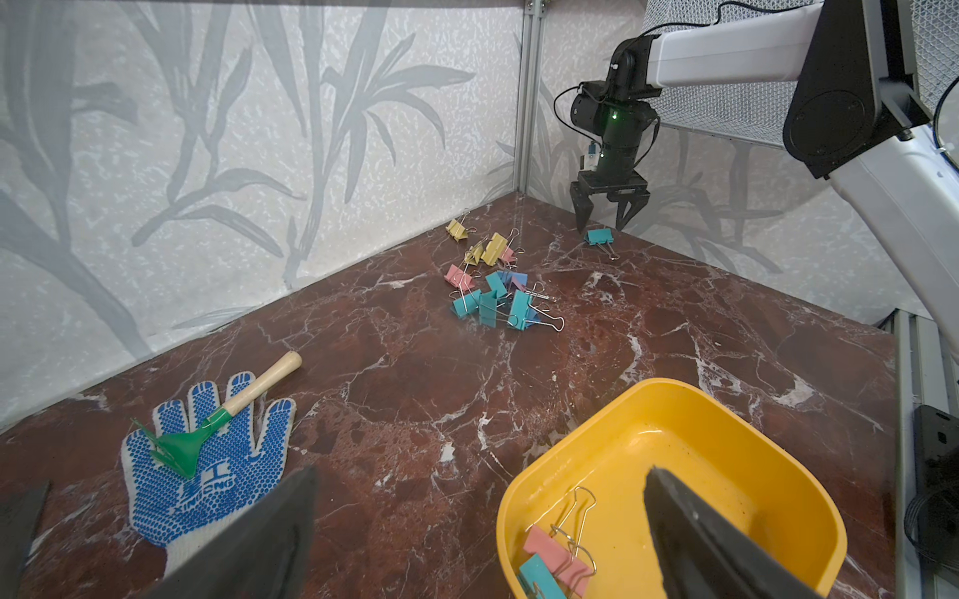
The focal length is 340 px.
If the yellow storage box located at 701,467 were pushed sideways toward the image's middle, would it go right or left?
Left.
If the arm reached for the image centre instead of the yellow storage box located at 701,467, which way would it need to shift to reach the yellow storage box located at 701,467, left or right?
Right.
